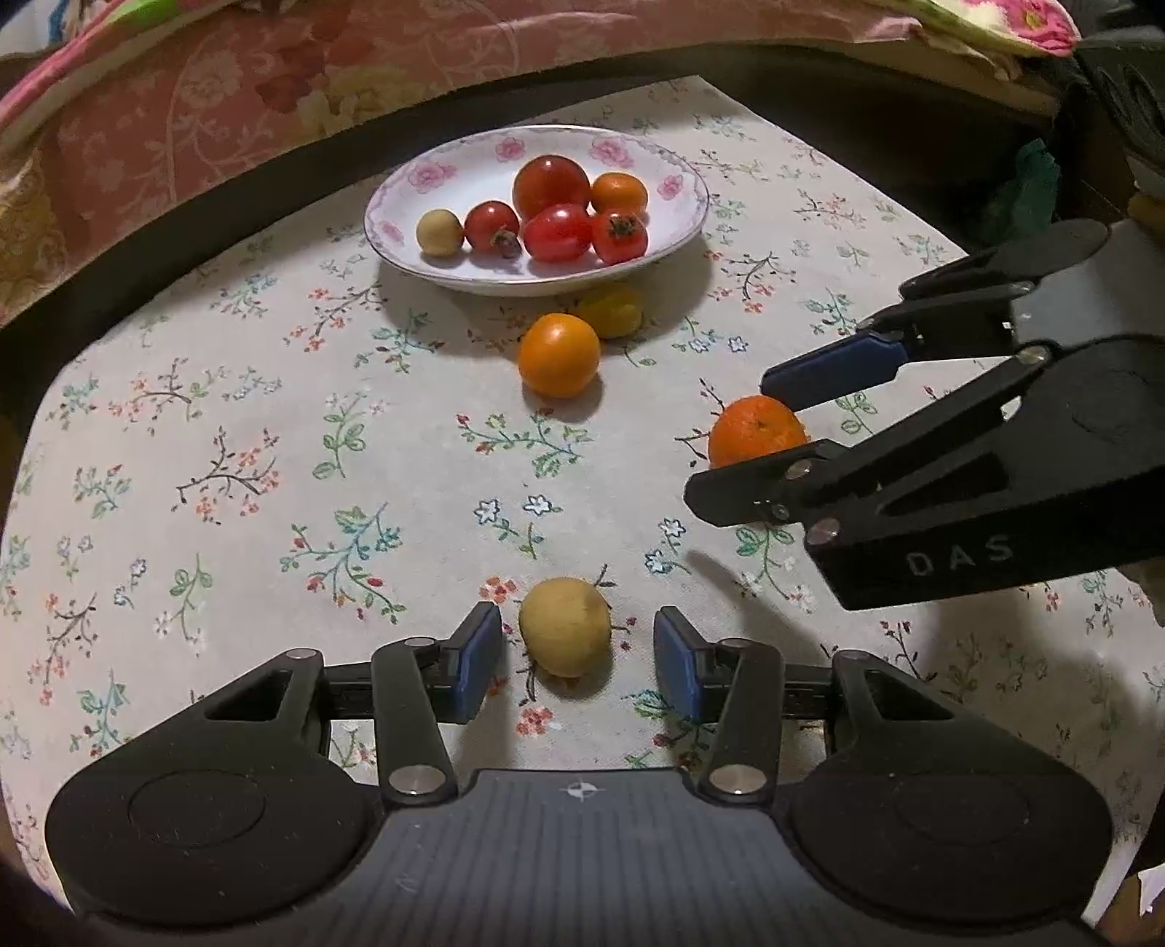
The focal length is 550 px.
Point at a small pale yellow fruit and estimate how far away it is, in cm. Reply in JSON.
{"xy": [564, 619], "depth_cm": 14.9}
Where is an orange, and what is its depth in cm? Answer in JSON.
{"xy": [560, 347], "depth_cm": 20.4}
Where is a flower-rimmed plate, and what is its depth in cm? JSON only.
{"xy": [475, 169], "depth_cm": 29.9}
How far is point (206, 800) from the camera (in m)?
0.045
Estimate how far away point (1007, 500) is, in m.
0.068
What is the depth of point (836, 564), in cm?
9.7
